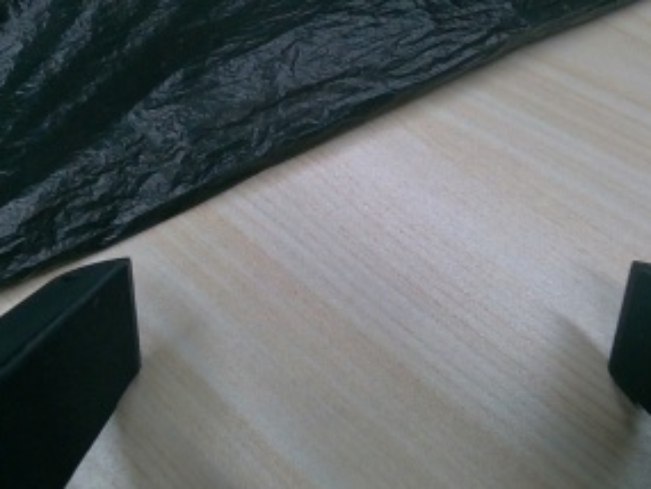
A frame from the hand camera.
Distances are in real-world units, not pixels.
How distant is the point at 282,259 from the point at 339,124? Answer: Approximately 39mm
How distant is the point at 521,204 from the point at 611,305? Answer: Approximately 31mm
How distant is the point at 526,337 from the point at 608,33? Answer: Approximately 100mm
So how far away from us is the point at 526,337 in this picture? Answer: Approximately 110mm
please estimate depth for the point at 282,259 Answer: Approximately 119mm
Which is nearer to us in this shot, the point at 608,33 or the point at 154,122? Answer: The point at 154,122
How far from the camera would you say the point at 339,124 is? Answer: Approximately 131mm
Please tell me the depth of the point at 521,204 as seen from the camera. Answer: Approximately 124mm
